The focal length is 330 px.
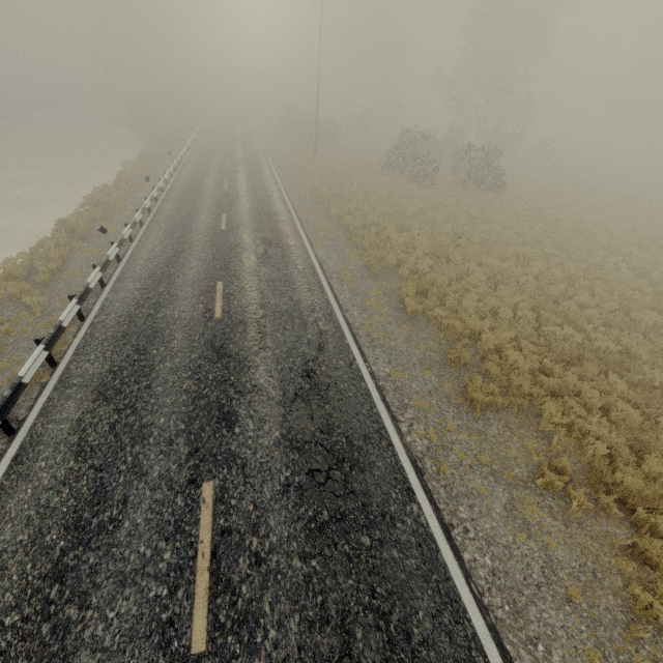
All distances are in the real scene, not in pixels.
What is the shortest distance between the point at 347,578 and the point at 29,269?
1489cm

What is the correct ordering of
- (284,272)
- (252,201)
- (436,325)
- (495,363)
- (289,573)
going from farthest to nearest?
(252,201)
(284,272)
(436,325)
(495,363)
(289,573)

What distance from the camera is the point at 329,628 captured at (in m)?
4.34

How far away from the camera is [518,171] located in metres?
28.9

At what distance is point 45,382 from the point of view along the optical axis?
7793 mm

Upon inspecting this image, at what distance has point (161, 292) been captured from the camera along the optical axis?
35.6 ft

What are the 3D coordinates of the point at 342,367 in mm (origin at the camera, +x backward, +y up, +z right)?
(-8445, -911, 277)

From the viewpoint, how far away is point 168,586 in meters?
4.60

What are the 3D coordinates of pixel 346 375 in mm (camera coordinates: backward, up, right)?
(-8211, -1091, 372)

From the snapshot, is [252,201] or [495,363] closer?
[495,363]

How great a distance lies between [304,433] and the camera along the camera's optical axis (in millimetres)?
6730

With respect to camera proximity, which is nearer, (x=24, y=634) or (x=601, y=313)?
(x=24, y=634)

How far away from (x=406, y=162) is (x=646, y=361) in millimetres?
22550

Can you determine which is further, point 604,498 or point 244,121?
point 244,121

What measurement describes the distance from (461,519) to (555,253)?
1378 centimetres

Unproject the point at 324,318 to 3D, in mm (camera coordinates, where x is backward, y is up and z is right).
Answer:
(-10156, 397, -206)

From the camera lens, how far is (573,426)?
758 centimetres

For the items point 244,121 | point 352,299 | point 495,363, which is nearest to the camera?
point 495,363
